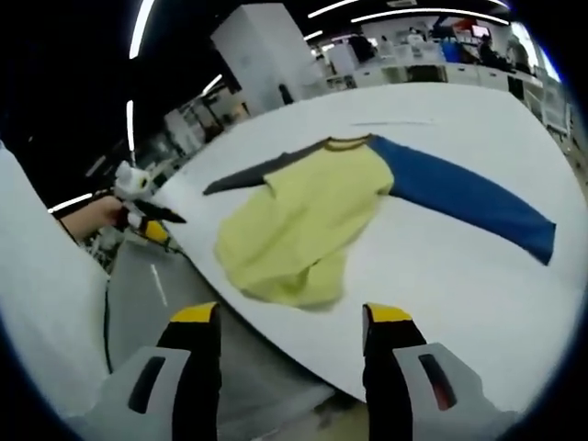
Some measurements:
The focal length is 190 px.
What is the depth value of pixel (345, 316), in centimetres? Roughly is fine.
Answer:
19 centimetres
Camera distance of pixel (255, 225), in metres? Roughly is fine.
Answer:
0.37 metres
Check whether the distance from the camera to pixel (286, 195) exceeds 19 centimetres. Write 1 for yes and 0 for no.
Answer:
1
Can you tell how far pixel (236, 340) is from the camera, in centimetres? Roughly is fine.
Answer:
23 centimetres
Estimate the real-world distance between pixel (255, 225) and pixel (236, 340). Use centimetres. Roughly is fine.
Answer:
21 centimetres
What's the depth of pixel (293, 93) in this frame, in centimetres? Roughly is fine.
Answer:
244 centimetres
